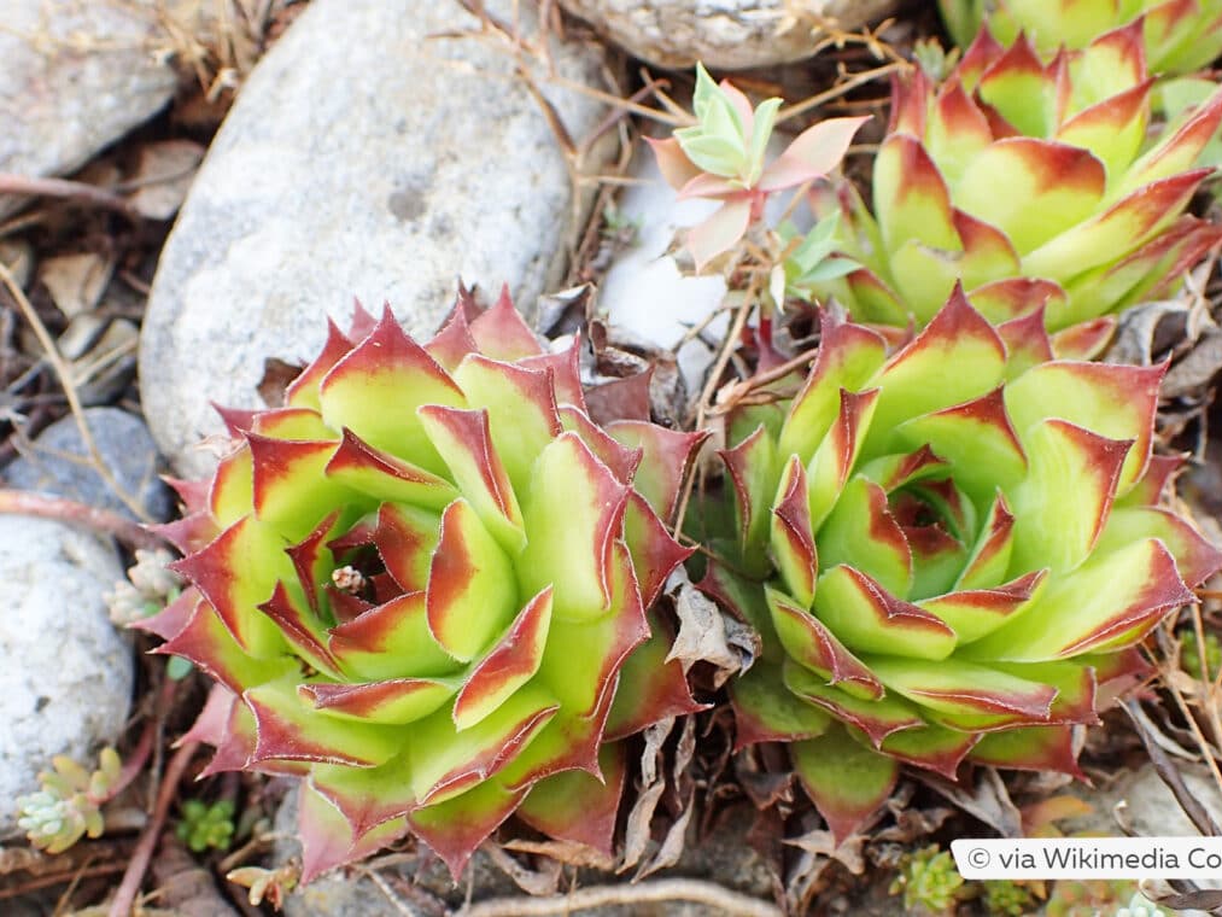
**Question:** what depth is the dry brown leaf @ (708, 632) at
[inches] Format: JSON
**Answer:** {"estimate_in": 8.6}

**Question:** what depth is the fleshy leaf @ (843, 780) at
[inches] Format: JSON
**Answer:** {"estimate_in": 9.3}

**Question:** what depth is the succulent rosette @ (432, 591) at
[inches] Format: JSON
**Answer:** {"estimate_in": 7.9}

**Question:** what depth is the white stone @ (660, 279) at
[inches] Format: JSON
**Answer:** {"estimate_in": 11.7}

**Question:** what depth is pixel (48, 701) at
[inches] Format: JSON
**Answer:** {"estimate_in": 10.7}

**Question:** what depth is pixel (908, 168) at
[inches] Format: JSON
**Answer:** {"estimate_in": 10.0}

